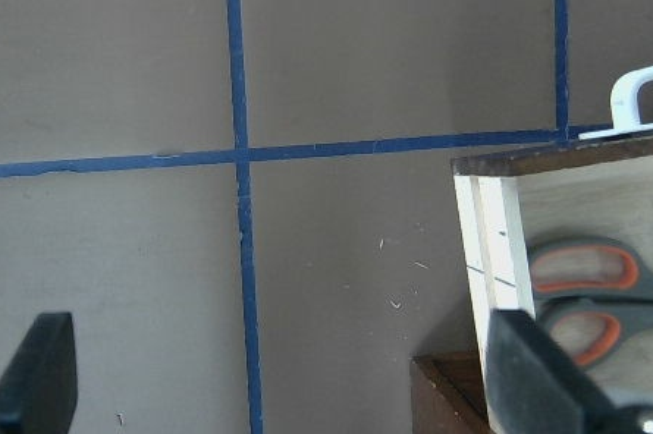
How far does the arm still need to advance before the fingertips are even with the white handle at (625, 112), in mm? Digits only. 212
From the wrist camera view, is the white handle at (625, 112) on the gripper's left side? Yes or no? no
